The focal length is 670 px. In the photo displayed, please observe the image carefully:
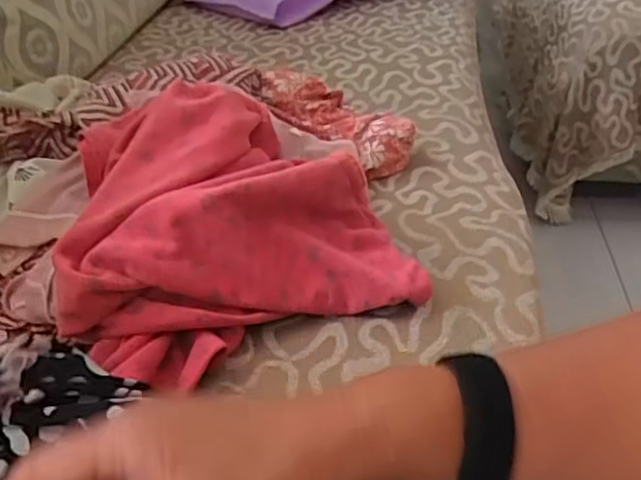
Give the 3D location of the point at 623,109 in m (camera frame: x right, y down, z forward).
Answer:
(0.489, -0.210, 1.081)

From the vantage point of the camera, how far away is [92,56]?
2.970ft

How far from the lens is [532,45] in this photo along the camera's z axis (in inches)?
49.11

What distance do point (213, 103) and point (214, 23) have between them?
20.45 inches

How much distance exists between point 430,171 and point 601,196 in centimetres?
67.8

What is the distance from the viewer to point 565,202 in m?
1.209

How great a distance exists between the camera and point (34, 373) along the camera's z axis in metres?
0.339

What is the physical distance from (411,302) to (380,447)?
23.9 centimetres

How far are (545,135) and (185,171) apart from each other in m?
0.833

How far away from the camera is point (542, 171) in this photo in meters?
1.177

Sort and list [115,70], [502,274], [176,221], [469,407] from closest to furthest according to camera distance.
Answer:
1. [469,407]
2. [176,221]
3. [502,274]
4. [115,70]

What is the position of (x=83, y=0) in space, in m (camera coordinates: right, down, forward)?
(-0.318, -0.321, 0.899)

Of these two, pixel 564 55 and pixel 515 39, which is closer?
pixel 564 55

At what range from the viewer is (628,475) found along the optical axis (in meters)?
0.279

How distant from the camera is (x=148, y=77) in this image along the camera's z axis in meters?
0.631

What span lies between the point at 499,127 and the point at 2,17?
36.31 inches

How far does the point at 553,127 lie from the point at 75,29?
764 millimetres

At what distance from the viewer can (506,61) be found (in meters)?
1.416

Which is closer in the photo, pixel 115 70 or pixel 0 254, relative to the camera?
pixel 0 254

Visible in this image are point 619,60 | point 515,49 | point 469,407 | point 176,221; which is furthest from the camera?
point 515,49

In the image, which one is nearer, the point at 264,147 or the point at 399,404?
the point at 399,404

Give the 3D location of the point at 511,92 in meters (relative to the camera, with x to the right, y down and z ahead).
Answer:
(0.373, -0.287, 1.308)

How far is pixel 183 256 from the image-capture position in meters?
0.447
